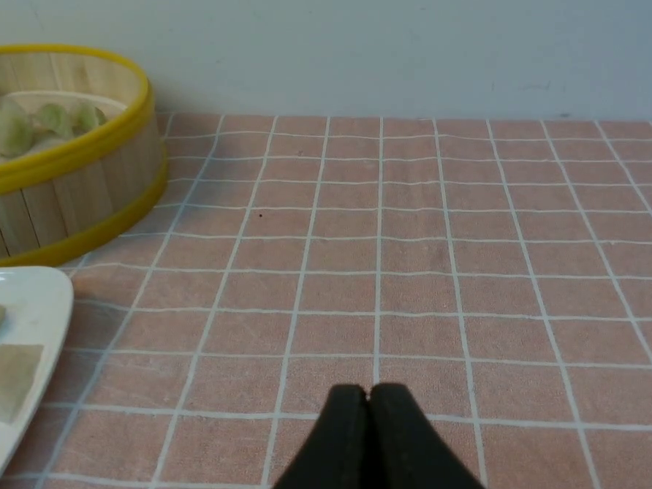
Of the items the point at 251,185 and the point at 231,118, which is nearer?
the point at 251,185

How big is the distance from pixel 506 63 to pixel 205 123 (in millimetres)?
278

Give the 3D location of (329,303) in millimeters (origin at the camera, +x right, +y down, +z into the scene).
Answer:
(2, 35, 390)

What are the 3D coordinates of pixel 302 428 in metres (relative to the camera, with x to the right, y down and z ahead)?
(-0.011, 0.087, 0.310)

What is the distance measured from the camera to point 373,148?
567 millimetres

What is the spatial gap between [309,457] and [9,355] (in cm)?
29.2

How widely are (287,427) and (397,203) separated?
0.730 feet

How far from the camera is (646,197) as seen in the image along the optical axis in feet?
1.574

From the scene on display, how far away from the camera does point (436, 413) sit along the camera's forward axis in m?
0.315

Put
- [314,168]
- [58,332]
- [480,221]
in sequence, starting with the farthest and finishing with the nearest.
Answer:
1. [314,168]
2. [480,221]
3. [58,332]

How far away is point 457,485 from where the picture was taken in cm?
8.0

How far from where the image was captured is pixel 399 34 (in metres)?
0.572

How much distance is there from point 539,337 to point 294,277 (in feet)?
0.494

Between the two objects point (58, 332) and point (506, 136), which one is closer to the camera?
point (58, 332)

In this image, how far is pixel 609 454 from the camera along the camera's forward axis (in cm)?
29.0

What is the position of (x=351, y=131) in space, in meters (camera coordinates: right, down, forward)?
(0.023, -0.102, 0.599)

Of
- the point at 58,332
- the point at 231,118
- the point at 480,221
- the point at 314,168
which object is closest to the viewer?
the point at 58,332

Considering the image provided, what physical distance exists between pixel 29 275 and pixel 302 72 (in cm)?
31.2

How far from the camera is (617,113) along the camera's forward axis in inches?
23.51

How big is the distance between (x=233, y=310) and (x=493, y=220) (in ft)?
0.639

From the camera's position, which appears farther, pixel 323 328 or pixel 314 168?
pixel 314 168

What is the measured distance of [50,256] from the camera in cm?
43.0

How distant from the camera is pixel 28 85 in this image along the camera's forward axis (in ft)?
1.930
